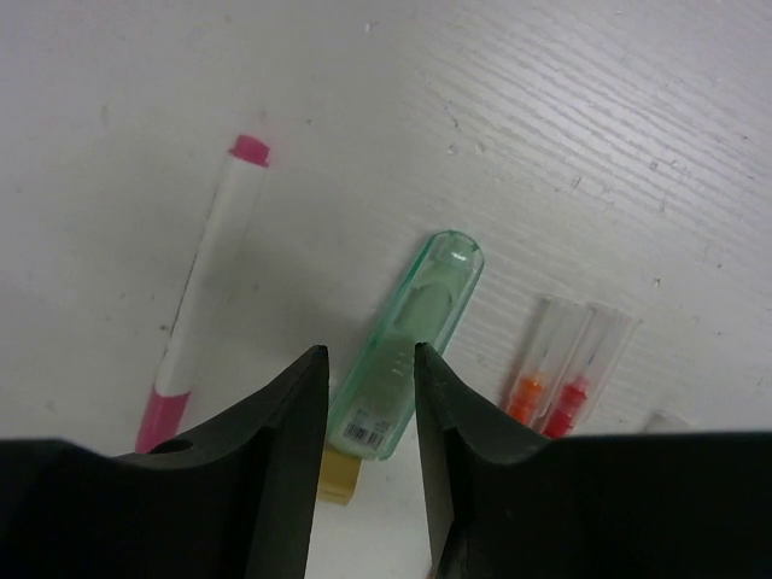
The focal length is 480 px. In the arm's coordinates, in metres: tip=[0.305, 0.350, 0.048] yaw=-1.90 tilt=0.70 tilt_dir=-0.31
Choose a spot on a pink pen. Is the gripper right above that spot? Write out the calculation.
Pink pen: pixel (245, 171)
Going straight down, the gripper lands at: (373, 343)
Gap right in the image ≈ -0.038 m
Gap up in the image ≈ 0.057 m
Image right, in the arm's axes = (cos(yaw), sin(yaw)) = (cos(-1.90), sin(-1.90)) = (-0.323, -0.946)
Image up, in the arm's axes = (-sin(yaw), cos(yaw)) = (0.946, -0.323)
Move = gap right · image right + gap up · image up = -0.038 · (-0.323, -0.946) + 0.057 · (0.946, -0.323) = (0.066, 0.018) m
Goal = tip + move = (0.305, 0.350) + (0.066, 0.018) = (0.371, 0.368) m
Length of the move = √(0.066² + 0.018²) = 0.068 m
Lined up (within 0.02 m)? 0.068 ≥ 0.02, so no
